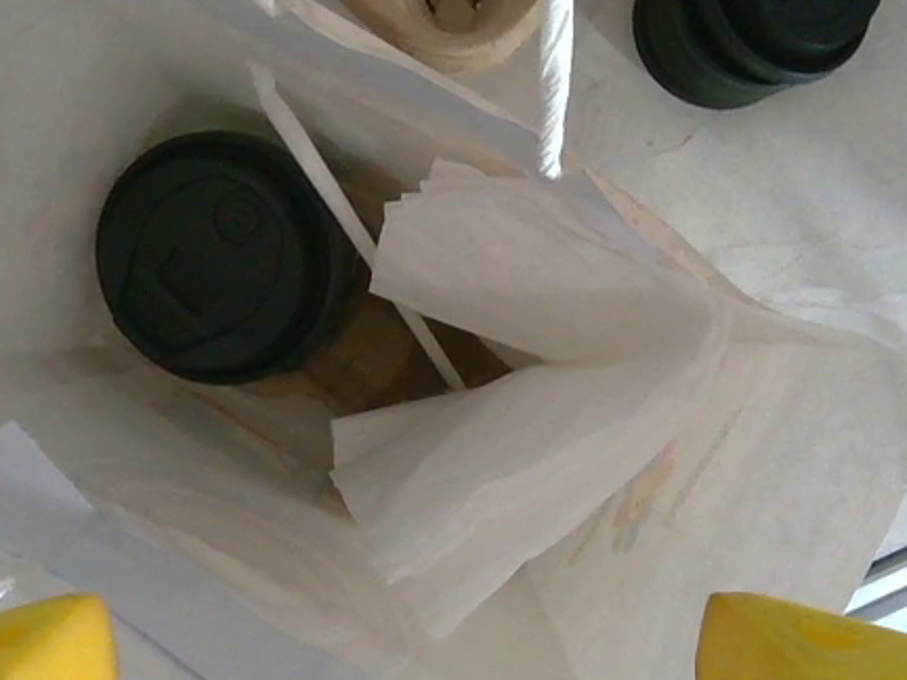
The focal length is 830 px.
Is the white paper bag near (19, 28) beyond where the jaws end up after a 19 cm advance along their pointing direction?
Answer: Nope.
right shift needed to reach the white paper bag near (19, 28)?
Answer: Nope.
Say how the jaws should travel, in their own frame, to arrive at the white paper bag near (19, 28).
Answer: Left by 9.6 cm, up by 4.9 cm, forward by 15.1 cm.
